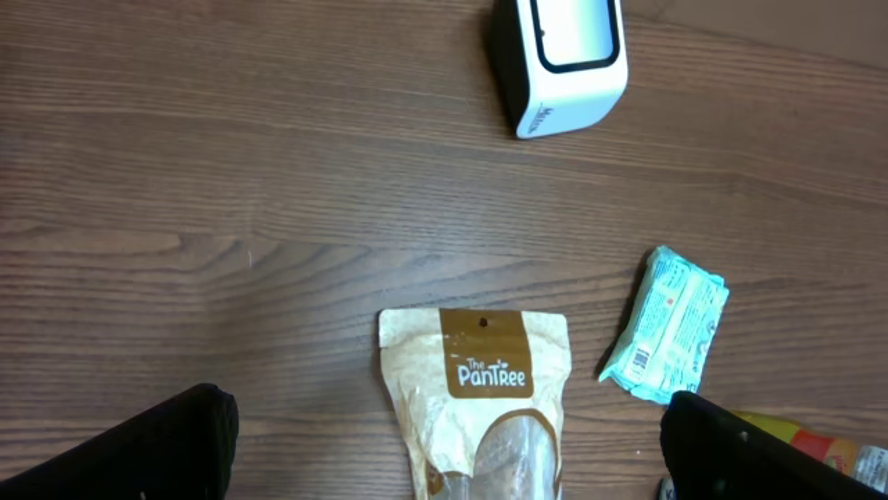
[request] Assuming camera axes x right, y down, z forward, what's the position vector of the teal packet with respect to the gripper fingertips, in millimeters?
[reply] (171, 53, 264)
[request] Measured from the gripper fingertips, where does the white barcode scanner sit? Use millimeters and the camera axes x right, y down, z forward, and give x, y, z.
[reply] (83, -183, 237)
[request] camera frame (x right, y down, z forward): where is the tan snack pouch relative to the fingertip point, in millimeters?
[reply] (23, 44, 220)
